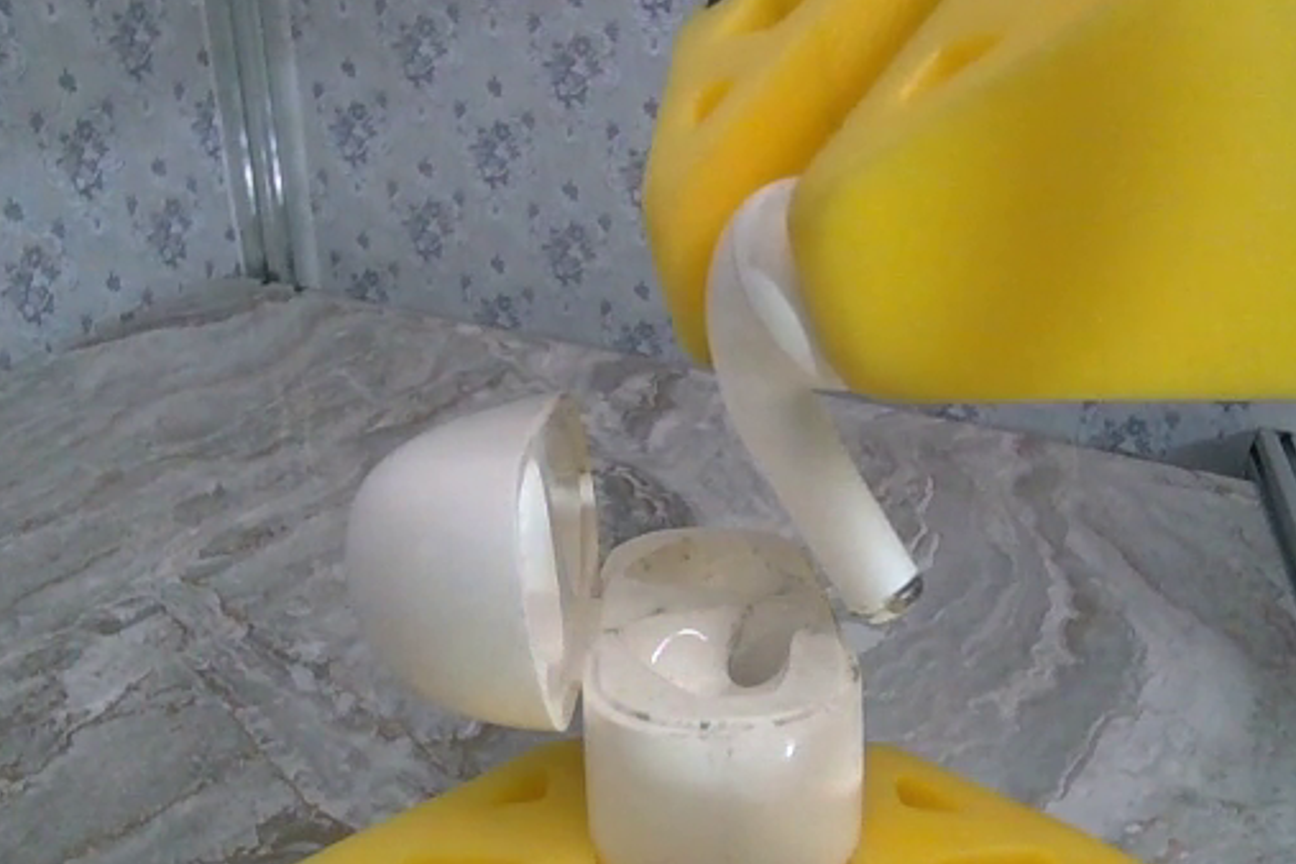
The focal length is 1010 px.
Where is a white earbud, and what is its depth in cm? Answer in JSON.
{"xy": [801, 435], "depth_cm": 7.3}
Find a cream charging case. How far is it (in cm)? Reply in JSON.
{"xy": [722, 793], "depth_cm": 6.4}
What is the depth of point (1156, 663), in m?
0.43
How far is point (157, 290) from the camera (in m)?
0.70
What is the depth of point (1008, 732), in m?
0.39
